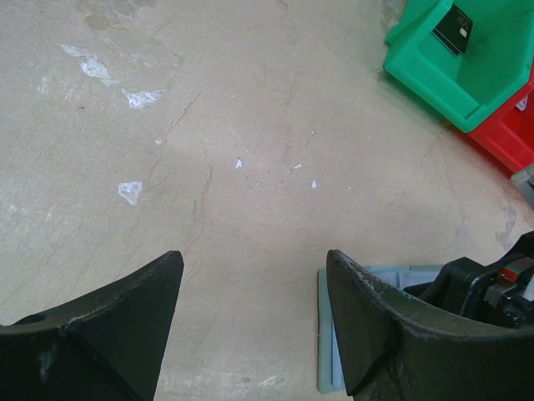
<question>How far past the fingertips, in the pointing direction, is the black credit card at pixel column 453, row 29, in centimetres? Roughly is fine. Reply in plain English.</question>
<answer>Measured along the approach axis, the fingertips are short of the black credit card at pixel column 453, row 29 by 33 cm.</answer>
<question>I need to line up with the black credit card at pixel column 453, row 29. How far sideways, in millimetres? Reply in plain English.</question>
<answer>To be in line with the black credit card at pixel column 453, row 29, the fingertips should slide 229 mm to the right.</answer>
